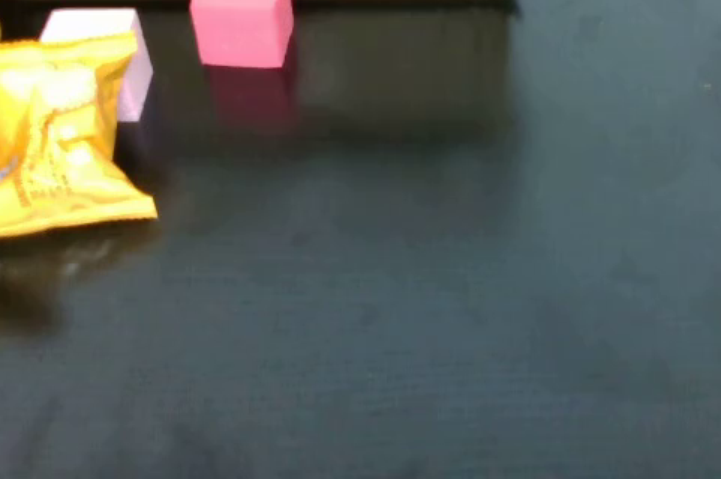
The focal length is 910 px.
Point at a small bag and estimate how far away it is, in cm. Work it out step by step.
Location: (54, 136)
Edge pixels: (53, 45), (75, 225)
Span in pixels = √((75 − 53)² + (225 − 45)²) = 181 px
Real span ≈ 7.1 cm
Depth = focal length × real span ÷ span in pixels = 910 × 7.1 ÷ 181 = 35.7 cm
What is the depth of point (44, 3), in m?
0.46
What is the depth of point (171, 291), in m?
0.34
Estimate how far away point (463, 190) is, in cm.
37.9
